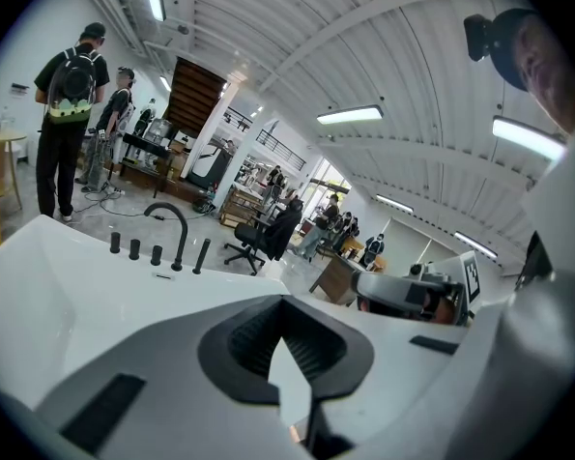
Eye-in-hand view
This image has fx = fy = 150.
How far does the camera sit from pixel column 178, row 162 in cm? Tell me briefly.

229 cm.

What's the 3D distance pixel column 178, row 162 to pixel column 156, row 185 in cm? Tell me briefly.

65 cm or so.

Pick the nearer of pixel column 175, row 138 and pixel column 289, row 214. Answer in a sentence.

It looks like pixel column 289, row 214 is nearer.

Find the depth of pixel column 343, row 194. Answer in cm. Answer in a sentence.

Its depth is about 480 cm.

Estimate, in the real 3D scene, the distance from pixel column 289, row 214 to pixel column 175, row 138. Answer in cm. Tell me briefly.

Roughly 325 cm in a straight line.

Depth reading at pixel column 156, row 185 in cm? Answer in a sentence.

I'd say 197 cm.

